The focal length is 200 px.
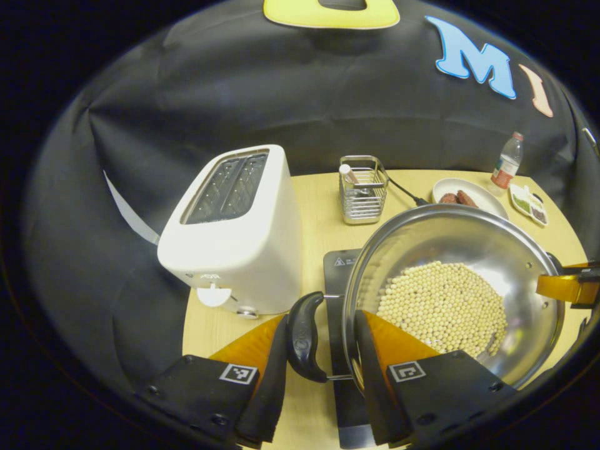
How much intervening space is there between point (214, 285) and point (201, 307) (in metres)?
0.16

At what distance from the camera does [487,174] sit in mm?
436

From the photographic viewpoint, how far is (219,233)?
0.16 m

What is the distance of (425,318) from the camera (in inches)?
6.28

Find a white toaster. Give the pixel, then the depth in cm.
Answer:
(232, 231), 15.7 cm

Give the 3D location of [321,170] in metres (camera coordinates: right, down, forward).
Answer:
(0.054, -0.159, 0.496)

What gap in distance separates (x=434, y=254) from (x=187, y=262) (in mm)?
272

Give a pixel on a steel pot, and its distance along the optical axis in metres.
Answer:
(451, 240), 0.199 metres

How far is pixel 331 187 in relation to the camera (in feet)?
1.50

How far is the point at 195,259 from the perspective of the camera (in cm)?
14.8

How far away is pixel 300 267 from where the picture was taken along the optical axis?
11.75 inches

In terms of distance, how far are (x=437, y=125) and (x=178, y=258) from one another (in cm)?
60.1

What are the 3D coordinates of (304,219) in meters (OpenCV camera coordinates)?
(0.009, -0.013, 0.394)

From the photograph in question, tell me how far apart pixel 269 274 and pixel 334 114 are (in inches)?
15.62

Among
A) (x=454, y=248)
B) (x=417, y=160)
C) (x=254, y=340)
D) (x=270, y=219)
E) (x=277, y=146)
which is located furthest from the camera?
(x=417, y=160)

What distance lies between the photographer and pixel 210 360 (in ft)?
0.22

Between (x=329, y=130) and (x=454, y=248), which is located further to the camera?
(x=329, y=130)

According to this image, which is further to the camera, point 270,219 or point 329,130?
point 329,130

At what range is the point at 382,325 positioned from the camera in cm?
11.0

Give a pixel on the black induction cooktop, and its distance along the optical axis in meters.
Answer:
(340, 262), 0.257 meters

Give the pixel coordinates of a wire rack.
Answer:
(362,190)
